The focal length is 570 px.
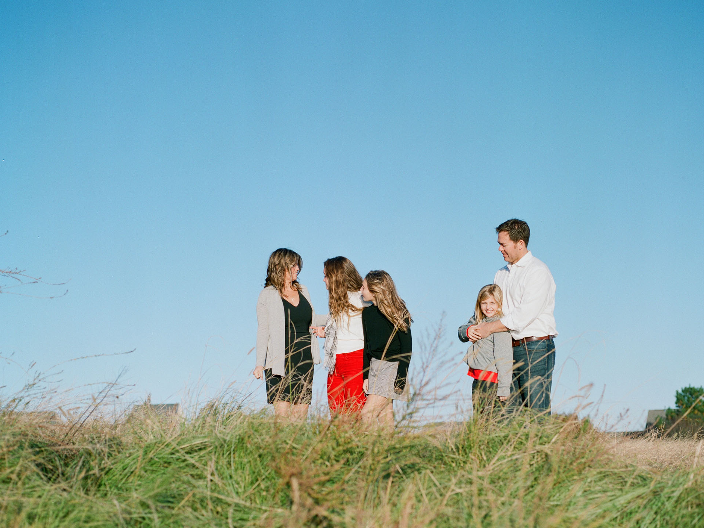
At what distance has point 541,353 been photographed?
5095mm

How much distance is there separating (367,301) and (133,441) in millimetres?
2599

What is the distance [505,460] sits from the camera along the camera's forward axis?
10.3ft

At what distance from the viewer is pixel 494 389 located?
4222 millimetres

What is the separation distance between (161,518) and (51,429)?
1.42 m

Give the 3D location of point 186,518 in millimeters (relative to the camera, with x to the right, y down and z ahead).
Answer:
(-791, 1214, 2715)

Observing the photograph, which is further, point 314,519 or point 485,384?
point 485,384

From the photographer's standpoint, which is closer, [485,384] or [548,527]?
[548,527]

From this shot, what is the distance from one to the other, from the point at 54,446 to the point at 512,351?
3.69m

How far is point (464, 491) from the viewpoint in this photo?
9.43ft

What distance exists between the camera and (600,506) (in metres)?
2.94

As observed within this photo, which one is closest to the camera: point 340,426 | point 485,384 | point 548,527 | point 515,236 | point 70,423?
point 548,527

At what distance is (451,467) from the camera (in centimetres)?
329

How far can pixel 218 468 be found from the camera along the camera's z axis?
3.08 meters

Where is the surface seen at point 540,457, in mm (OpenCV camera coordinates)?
(1109, 1141, 3345)

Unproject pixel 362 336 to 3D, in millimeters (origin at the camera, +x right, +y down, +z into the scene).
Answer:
(104, 706, 5519)

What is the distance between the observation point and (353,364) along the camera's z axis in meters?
5.47

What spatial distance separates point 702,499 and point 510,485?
1.11 m

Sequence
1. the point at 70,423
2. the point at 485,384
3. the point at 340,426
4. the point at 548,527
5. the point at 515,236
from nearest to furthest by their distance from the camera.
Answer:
the point at 548,527 < the point at 340,426 < the point at 70,423 < the point at 485,384 < the point at 515,236

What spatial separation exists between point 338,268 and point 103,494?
10.3ft

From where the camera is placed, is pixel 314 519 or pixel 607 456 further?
pixel 607 456

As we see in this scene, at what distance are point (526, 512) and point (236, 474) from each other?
4.89 feet

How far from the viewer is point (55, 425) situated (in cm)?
380
